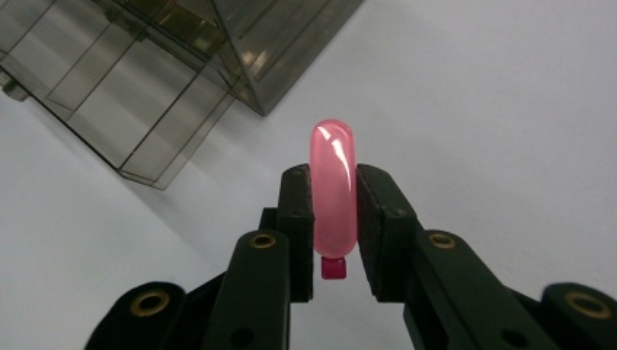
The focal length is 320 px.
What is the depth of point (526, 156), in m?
0.180
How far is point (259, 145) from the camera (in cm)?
19.8
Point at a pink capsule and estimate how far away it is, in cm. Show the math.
Position in the image: (332, 149)
Opposite edges: (331, 120), (336, 277)
Apparent size = √((336 - 331)² + (277 - 120)²) = 157 px
True size ≈ 4.4 cm
Distance = focal length · true size / apparent size = 320 · 4.4 / 157 = 9.0 cm
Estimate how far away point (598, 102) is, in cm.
18.4
